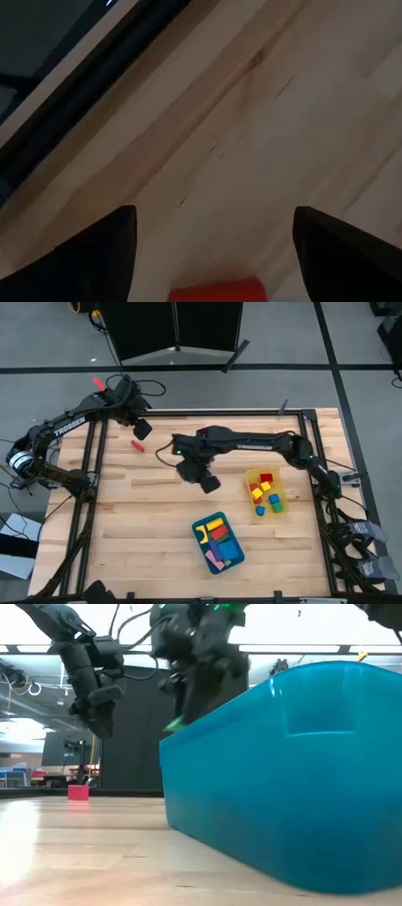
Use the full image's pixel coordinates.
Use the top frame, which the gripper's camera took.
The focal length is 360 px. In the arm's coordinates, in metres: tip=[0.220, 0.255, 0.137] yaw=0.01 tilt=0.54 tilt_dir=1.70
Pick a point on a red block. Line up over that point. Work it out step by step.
Red block: at (217, 300)
Spot straight below the gripper: (218, 227)
Error right in the image ≈ -0.001 m
Error up in the image ≈ -0.044 m
Image right, in the arm's axes = (cos(yaw), sin(yaw)) = (cos(0.01), sin(0.01)) = (1.000, 0.010)
Image up, in the arm's axes = (-sin(yaw), cos(yaw)) = (-0.010, 1.000)
Move = error right · image right + error up · image up = -0.001 · (1.000, 0.010) + (-0.044) · (-0.010, 1.000) = (-0.001, -0.044) m
New position = tip + move = (0.220, 0.255) + (-0.001, -0.044) = (0.219, 0.211) m
Distance to move = √((-0.001)² + (-0.044)²) = 0.044 m
Already lined up (within 0.02 m)? 0.044 ≥ 0.02, so no
